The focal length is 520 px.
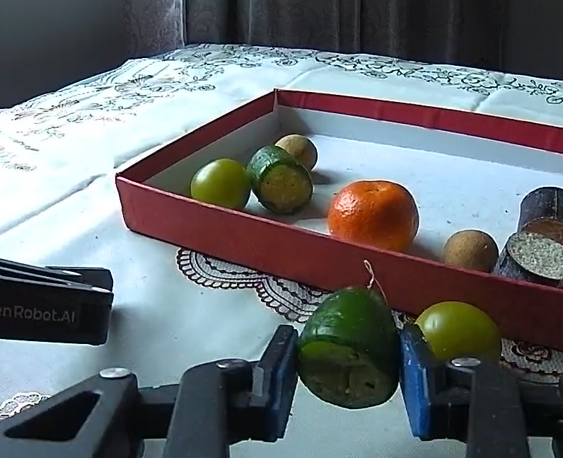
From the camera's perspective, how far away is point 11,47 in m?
0.836

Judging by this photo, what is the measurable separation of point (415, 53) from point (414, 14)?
3.66 inches

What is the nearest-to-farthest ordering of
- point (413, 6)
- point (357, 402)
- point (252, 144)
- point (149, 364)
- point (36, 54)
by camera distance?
point (357, 402)
point (149, 364)
point (252, 144)
point (36, 54)
point (413, 6)

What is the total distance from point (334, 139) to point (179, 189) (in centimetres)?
13.5

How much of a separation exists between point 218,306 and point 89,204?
146 millimetres

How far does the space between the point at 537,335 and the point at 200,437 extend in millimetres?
173

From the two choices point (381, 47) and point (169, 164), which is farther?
point (381, 47)

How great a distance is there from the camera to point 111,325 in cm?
23.3

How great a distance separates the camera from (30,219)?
0.326 metres

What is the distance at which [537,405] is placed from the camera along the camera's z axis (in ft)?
0.262

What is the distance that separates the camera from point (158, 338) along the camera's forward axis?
22.5 centimetres

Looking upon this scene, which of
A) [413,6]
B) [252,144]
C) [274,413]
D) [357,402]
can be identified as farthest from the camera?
[413,6]

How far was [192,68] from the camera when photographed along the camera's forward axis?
25.14 inches

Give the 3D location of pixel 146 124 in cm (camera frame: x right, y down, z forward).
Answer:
(-12.4, -9.3, 46.8)

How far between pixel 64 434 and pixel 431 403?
0.064 meters

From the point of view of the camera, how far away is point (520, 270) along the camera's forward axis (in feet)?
0.648

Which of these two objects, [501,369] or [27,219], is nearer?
[501,369]

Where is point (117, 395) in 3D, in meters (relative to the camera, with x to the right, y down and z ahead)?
(-0.029, 0.028, 0.085)

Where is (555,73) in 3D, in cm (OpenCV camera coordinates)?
(66.0, -38.0, 112.7)

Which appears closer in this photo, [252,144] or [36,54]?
[252,144]

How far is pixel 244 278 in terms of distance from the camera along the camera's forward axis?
0.262m

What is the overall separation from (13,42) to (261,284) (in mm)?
834

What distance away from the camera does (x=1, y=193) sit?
0.362 meters
